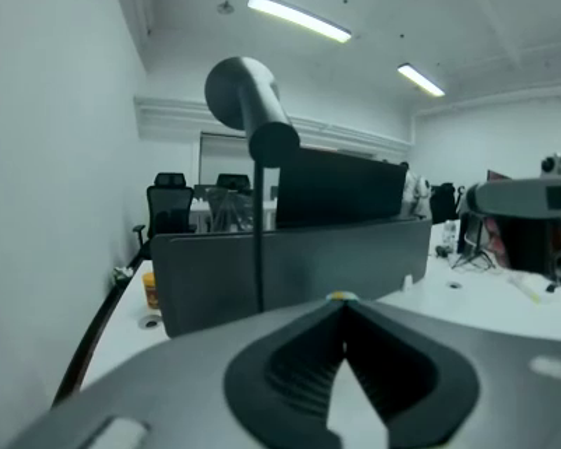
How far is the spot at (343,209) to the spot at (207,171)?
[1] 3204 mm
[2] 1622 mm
1

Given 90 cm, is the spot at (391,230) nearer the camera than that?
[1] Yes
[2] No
1

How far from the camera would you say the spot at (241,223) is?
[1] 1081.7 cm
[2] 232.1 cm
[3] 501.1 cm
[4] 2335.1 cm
2

